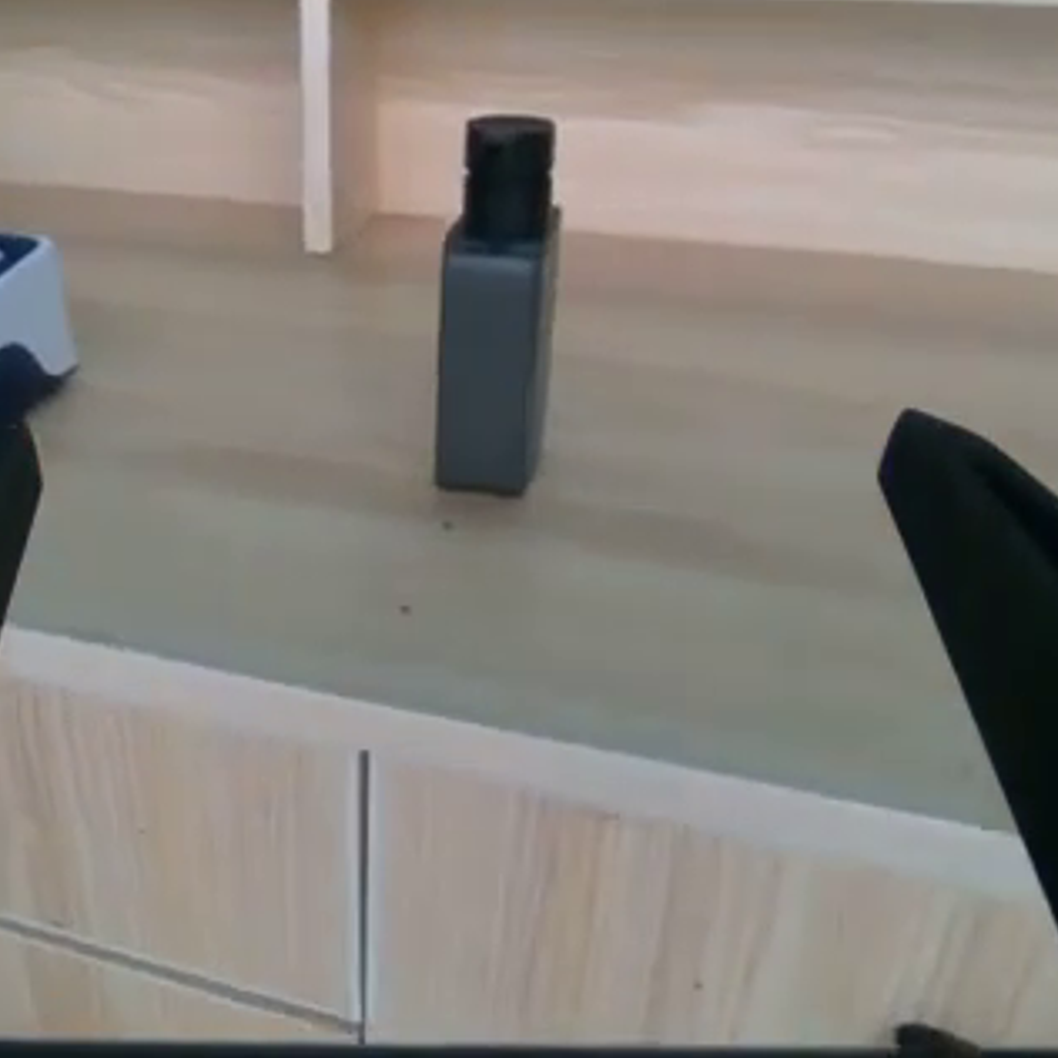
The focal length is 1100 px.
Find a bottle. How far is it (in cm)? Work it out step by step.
Position in the image: (493, 329)
Opposite edges: (482, 489), (511, 115)
Apparent size = sqrt((511 - 482)^2 + (489 - 115)^2) = 375 px
True size: about 13.0 cm
Depth = focal length * true size / apparent size = 1100 * 13.0 / 375 = 38.1 cm
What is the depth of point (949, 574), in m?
0.105
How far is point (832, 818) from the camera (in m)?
0.283
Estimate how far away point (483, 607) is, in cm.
35.0
